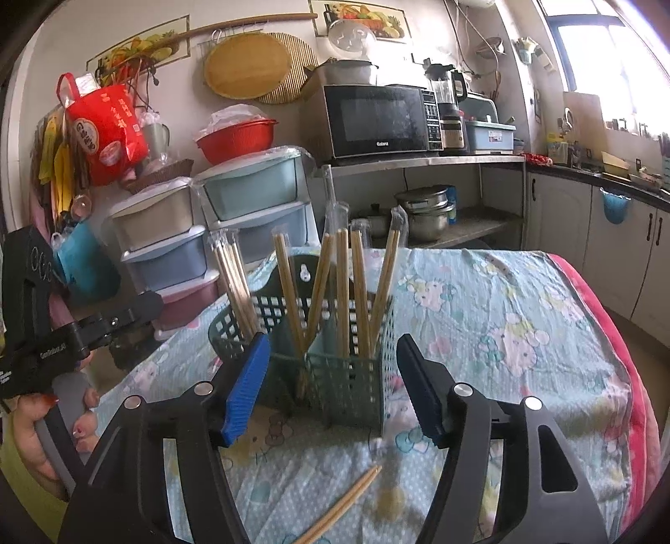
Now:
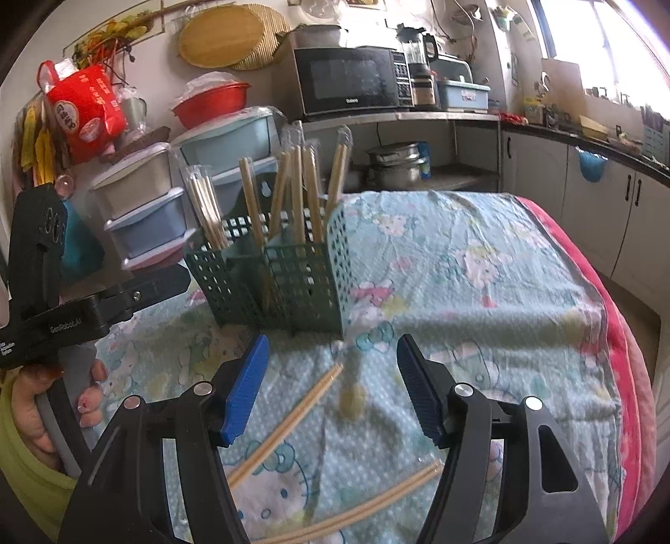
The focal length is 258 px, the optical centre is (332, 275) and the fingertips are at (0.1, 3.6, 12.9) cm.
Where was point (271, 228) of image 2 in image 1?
[310, 322]
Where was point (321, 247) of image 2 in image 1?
[373, 363]
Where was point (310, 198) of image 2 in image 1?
[356, 290]
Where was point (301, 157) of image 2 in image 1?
[348, 243]
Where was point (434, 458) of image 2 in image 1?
out of view
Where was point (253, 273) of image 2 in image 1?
[290, 369]
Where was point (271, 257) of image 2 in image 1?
[314, 363]
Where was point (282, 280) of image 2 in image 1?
[322, 379]
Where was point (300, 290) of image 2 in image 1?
[341, 385]
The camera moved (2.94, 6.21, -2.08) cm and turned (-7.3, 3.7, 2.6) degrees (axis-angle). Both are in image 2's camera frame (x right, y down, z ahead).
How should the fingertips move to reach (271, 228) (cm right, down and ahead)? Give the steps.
Same point in image 1: (310, 322)
Lens distortion: small
Without the rotation = (310, 322) rotated by (7.3, -3.7, -2.6) degrees = (295, 290)
Parallax in y = 290 - 228 = 62 px
Pixels from centre = 290 - 275 = 15 px
Depth = (focal length · move down - pixels from centre · move ahead) / parallax = (258 · 6.21 - 15 · (-2.08)) / 62 = (1602.18 - (-31.2)) / 62 = 1633.38 / 62 = 26.3 cm
Right of the camera ≈ -6.5 cm
Down from the camera ≈ -4.9 cm
From the fingertips = (right, down, depth) - fingertips = (-6.5, -4.9, 26.3) - (0.1, 3.6, 12.9) = (-6.6, -8.5, 13.4) cm
Between the fingers? no
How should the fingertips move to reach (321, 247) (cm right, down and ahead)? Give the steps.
Same point in image 1: (373, 363)
Lens distortion: small
Without the rotation = (373, 363) rotated by (7.3, -3.7, -2.6) degrees = (358, 326)
Parallax in y = 326 - 247 = 79 px
Pixels from centre = 326 - 275 = 51 px
Depth = (focal length · move down - pixels from centre · move ahead) / parallax = (258 · 6.21 - 51 · (-2.08)) / 79 = (1602.18 - (-106.08)) / 79 = 1708.26 / 79 = 21.6 cm
Right of the camera = (x - centre x) · depth / focal length = (321 - 332) · 21.6 / 258 = -0.9 cm
Down from the camera = (y - centre y) · depth / focal length = (247 - 275) · 21.6 / 258 = -2.3 cm
From the fingertips = (right, down, depth) - fingertips = (-0.9, -2.3, 21.6) - (0.1, 3.6, 12.9) = (-1.0, -5.9, 8.7) cm
Between the fingers? no
